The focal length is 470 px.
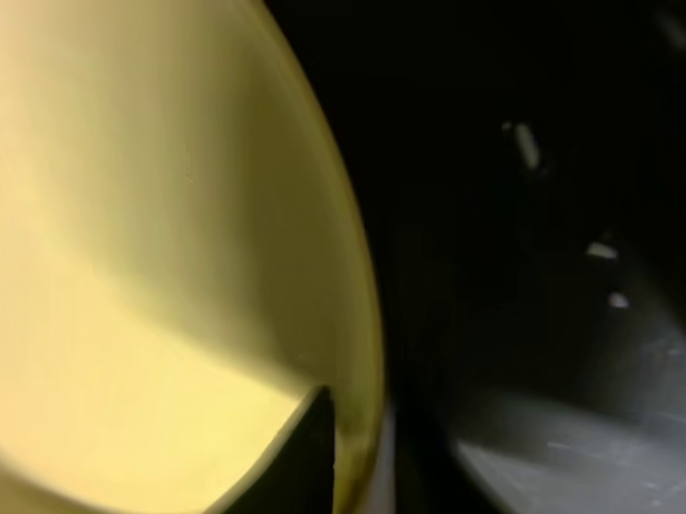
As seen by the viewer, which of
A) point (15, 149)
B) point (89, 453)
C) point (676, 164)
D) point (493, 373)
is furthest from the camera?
point (89, 453)

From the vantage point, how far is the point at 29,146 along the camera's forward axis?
0.358 ft

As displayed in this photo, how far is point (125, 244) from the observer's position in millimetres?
108

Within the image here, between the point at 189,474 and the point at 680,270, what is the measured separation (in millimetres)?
124

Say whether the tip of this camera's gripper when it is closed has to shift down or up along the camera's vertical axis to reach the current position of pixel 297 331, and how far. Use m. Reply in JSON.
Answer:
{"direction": "up", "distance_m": 0.019}

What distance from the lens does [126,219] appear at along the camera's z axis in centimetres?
10.5

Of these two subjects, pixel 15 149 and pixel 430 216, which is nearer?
pixel 430 216

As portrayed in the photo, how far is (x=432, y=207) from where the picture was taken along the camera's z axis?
0.082m

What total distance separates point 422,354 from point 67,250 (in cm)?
8.9

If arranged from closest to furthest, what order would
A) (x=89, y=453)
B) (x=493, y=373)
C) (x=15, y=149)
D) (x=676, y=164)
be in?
1. (x=676, y=164)
2. (x=493, y=373)
3. (x=15, y=149)
4. (x=89, y=453)

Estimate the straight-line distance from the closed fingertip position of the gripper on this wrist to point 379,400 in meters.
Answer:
0.006

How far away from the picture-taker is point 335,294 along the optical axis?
9.3 centimetres

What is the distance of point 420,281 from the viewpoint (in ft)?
0.286

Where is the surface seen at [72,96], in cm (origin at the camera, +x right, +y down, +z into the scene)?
(-5.8, -3.4, 10.0)

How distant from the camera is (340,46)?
79 millimetres

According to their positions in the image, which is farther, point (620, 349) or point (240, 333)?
point (240, 333)

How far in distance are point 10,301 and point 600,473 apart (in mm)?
150

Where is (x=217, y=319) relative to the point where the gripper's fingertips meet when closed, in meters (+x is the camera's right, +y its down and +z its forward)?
(-0.031, -0.021, 0.010)

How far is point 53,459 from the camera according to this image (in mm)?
148

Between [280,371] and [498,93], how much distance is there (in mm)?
71

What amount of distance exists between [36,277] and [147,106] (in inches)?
2.40

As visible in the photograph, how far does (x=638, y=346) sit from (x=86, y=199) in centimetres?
11.7

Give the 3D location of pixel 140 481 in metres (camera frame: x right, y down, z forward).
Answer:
(-0.058, 0.065, 0.136)

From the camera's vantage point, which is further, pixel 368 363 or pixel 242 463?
pixel 242 463

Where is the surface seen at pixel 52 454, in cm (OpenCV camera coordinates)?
(-9.1, 6.2, 14.7)

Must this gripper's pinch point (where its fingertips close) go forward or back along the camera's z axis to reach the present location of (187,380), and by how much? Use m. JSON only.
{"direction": "forward", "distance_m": 0.019}

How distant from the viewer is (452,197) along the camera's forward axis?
3.15 inches
